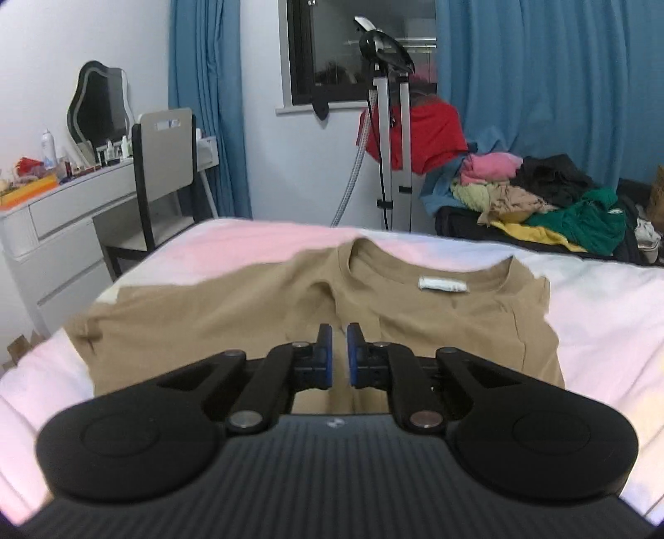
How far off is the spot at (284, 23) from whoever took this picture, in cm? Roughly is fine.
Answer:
128 cm
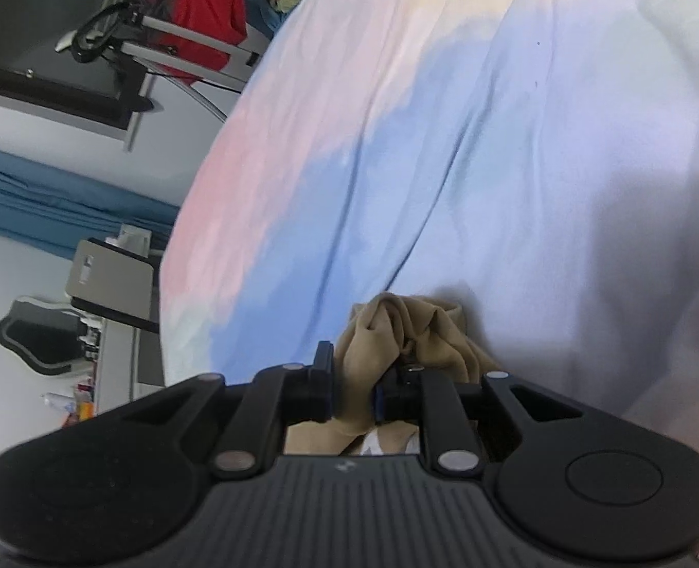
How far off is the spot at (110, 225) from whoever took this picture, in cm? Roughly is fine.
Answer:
164 cm
